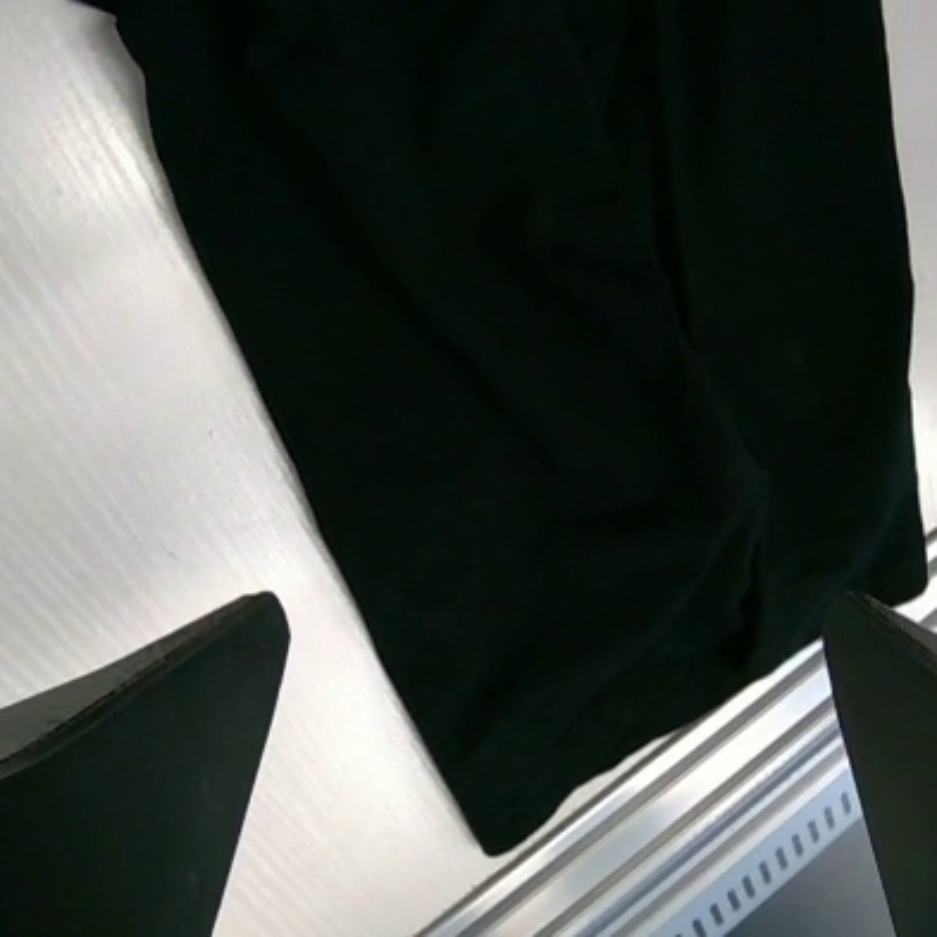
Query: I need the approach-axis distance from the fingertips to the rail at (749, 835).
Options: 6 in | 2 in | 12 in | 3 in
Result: 3 in
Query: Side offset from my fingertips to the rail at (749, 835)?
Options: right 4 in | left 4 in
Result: right 4 in
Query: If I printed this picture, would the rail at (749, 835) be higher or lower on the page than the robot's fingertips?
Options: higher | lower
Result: lower
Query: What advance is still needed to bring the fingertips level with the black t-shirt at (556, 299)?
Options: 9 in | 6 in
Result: 6 in
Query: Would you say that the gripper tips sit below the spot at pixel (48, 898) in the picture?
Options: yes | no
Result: no
